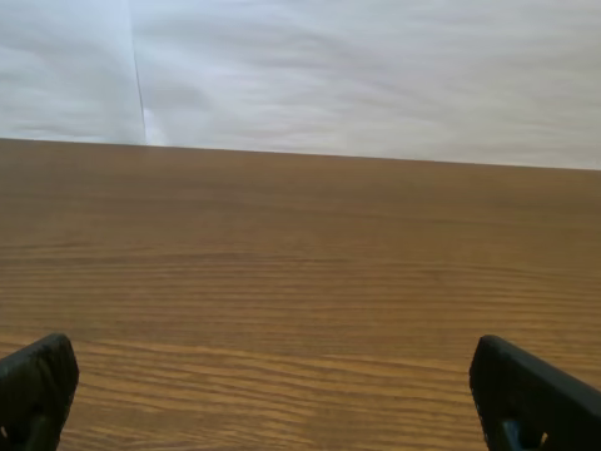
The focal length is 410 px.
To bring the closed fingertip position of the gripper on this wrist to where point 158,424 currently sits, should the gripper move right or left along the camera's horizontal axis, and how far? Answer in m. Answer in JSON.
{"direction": "left", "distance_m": 0.083}

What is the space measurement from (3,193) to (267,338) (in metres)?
0.399

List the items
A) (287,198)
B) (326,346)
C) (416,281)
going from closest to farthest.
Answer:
(326,346) < (416,281) < (287,198)

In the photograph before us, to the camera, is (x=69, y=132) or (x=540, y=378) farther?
(x=69, y=132)

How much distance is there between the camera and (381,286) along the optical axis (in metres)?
0.385

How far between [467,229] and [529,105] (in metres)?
0.249

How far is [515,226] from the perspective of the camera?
49.4cm

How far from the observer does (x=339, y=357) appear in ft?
1.018

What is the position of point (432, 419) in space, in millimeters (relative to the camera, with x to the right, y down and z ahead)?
(86, 127, 273)

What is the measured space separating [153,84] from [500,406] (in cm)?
60.7

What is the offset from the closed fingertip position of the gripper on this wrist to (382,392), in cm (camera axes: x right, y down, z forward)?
(6.3, 8.4, 18.8)

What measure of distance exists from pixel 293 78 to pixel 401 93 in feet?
0.504

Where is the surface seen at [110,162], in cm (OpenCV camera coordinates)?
(-27.3, -9.1, 57.2)

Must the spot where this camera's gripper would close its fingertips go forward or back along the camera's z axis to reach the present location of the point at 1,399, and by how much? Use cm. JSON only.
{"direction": "back", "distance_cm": 2.6}

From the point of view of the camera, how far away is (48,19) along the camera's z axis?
21.01 inches

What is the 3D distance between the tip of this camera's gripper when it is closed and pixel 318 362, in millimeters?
218

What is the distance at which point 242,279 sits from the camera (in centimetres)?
38.0

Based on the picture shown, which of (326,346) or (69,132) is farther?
(69,132)

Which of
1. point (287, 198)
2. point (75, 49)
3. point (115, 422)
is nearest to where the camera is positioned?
point (115, 422)

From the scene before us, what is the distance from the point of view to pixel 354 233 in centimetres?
46.0

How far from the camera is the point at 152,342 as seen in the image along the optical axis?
0.308m

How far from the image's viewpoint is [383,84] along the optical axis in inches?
23.01

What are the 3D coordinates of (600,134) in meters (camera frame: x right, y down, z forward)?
(0.433, -0.131, 0.622)

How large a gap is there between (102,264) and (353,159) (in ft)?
1.294

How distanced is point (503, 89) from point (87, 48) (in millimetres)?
583

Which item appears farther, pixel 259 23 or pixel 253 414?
pixel 259 23

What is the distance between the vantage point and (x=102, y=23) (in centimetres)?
53.6
